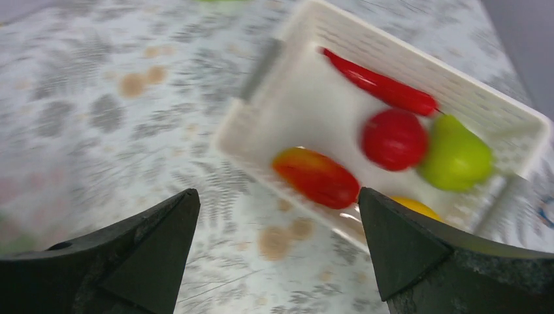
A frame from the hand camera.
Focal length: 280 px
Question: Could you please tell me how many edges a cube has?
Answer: Twelve edges.

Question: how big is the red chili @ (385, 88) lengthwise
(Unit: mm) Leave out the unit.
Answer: 139

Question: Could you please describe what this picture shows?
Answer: A robot gripper's dark fingers are in front of a white bin holding colourful fruit and vegetable shapes, on a surface covered with a floral pattern.

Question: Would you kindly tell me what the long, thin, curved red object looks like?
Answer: It looks like a red chili pepper.

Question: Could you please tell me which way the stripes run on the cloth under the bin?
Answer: It's floral, not striped.

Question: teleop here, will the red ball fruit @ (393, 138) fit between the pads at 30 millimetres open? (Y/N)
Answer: N.

